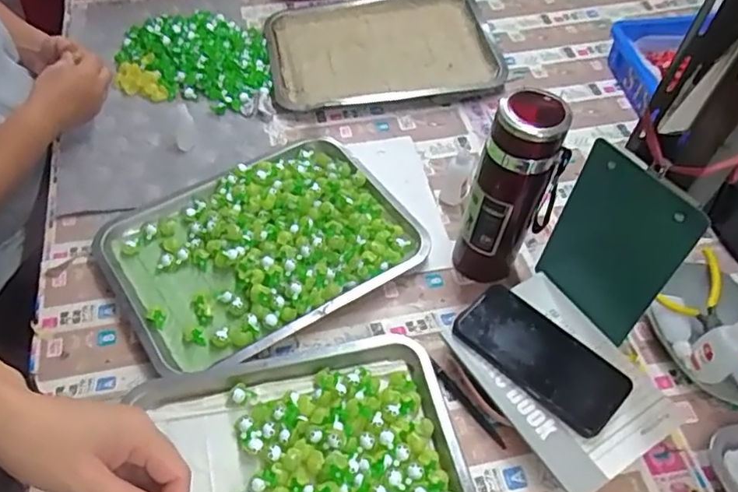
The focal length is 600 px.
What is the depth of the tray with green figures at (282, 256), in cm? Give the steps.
Opposite edges: (128, 317), (385, 189)
Physical size ~ 35.0 cm
Apparent size = sqrt((385 - 128)**2 + (317 - 189)**2) = 287 px
Depth = focal length * physical size / apparent size = 600 * 35.0 / 287 = 73.2 cm
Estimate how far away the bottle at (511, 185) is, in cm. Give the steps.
Opposite edges: (547, 92), (483, 283)
Physical size ~ 21.6 cm
Apparent size = sqrt((547 - 483)**2 + (283 - 92)**2) = 201 px
Depth = focal length * physical size / apparent size = 600 * 21.6 / 201 = 64.5 cm
